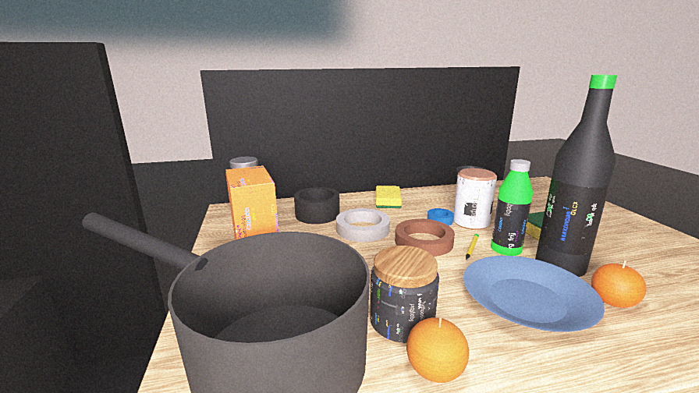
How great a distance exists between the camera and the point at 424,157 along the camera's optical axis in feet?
3.860

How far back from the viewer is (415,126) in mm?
1133

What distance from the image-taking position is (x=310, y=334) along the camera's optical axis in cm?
29.2

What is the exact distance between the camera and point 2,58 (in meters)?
1.152

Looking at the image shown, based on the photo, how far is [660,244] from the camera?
665 millimetres

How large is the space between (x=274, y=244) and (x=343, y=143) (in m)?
0.677

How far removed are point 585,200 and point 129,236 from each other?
2.005 feet

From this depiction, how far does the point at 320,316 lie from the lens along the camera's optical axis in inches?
18.88

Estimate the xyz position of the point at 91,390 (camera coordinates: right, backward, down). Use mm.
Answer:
(-1048, -1464, 788)

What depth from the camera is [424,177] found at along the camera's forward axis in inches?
47.30

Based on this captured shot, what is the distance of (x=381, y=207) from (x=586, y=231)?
1.339 ft

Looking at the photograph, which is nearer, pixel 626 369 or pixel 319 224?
pixel 626 369

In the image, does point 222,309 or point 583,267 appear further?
point 583,267

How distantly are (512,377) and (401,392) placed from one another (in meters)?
0.125

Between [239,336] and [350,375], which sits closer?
[350,375]

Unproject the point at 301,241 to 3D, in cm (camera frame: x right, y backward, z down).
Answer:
(-6.2, -46.8, 5.8)

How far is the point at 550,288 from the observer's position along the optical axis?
20.95 inches
